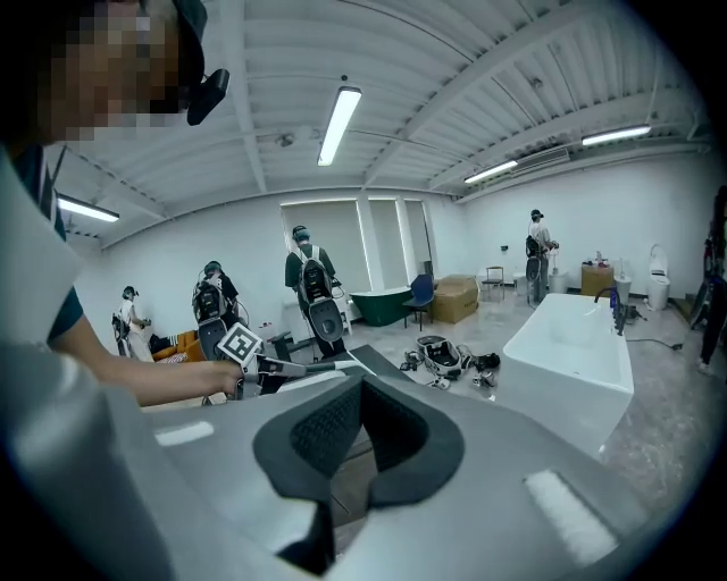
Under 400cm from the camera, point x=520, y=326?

yes

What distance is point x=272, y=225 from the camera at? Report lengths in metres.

around 2.856m

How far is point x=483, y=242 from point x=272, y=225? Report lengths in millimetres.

around 5287mm

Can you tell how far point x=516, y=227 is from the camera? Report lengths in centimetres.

around 328.1cm

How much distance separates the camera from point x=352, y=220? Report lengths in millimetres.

around 3503mm

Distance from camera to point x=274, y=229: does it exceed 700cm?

no

